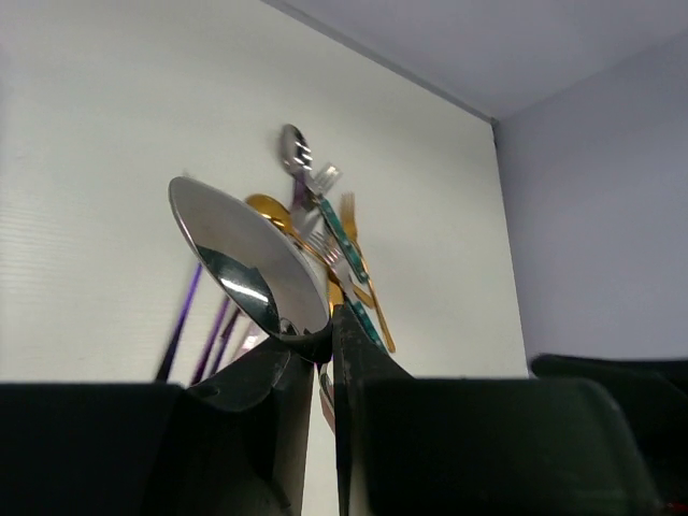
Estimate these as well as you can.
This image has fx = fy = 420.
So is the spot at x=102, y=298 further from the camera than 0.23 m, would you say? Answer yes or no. Yes
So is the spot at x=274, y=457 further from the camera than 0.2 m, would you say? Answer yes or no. No
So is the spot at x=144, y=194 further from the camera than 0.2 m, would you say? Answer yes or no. Yes
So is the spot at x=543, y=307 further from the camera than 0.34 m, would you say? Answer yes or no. Yes
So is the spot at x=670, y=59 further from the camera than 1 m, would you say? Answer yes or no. No
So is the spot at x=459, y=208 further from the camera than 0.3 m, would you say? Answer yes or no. Yes
